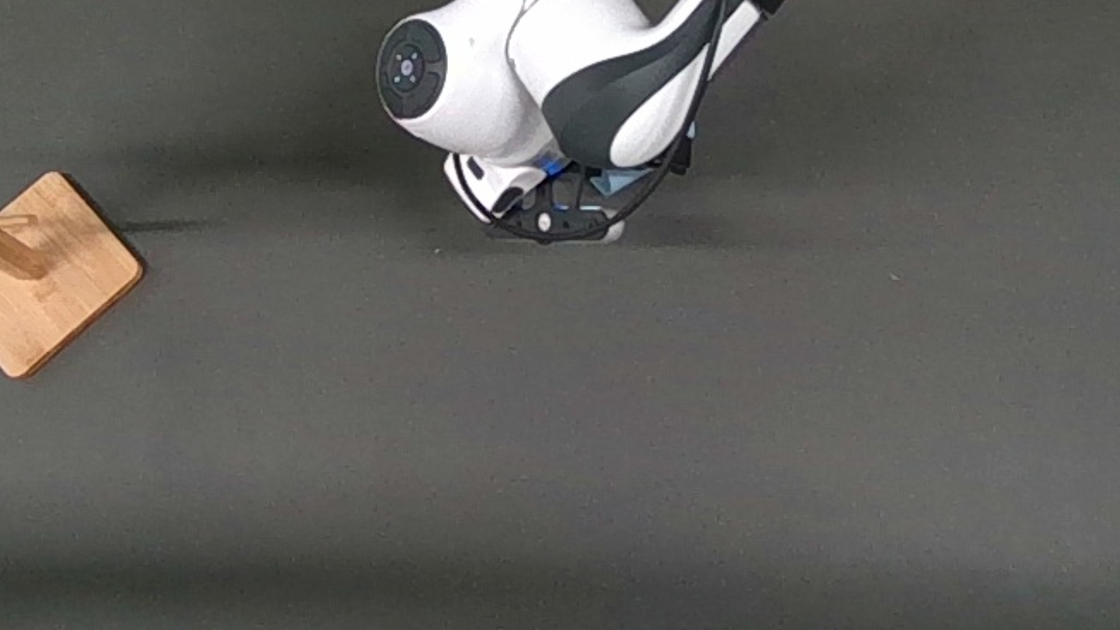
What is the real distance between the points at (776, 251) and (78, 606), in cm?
71.8
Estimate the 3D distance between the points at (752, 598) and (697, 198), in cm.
37.8
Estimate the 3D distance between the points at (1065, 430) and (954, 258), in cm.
18.4
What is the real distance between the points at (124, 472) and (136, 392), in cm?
7.6
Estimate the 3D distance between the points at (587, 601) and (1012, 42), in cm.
70.2
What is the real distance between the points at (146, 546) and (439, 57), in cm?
57.4
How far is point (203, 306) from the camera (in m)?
1.095
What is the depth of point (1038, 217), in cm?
109.0
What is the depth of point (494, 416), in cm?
104.9
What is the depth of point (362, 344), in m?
1.076
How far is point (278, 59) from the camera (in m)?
1.188
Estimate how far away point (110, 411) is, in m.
1.056
